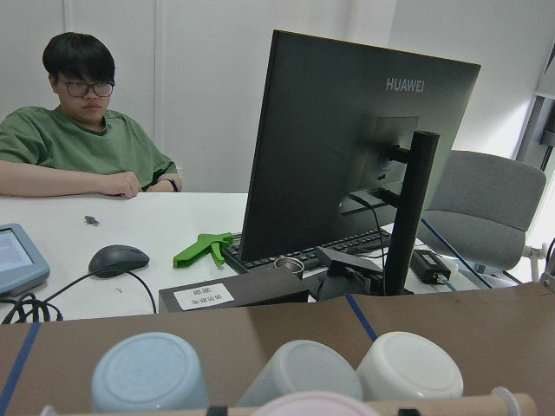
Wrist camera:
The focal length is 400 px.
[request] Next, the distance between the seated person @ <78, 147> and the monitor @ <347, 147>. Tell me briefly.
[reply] Estimated: 0.922 meters.
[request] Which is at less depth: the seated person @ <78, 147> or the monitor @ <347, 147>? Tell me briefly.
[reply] The monitor, it seems.
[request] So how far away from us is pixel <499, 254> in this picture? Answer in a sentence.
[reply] It's about 1.517 meters away.
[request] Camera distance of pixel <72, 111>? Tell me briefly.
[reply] 1.181 meters from the camera.
